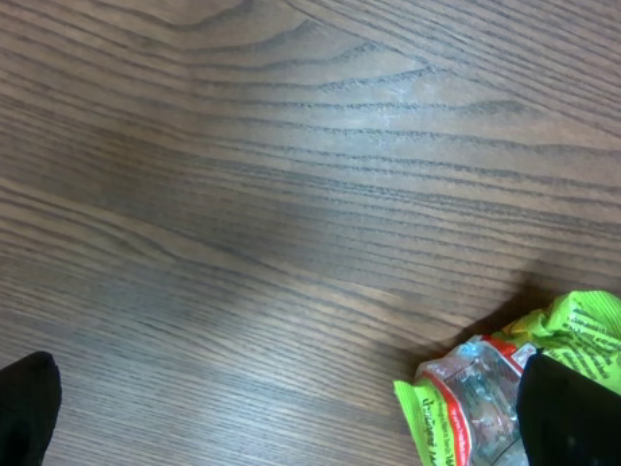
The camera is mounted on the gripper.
Determine whether the packet located at column 592, row 331 is positioned to the right of the gripper in the frame.

yes

Along the direction of approach, how far does the packet located at column 592, row 331 lie ahead of the tips (millimeters)? Roughly is fine.

99 millimetres

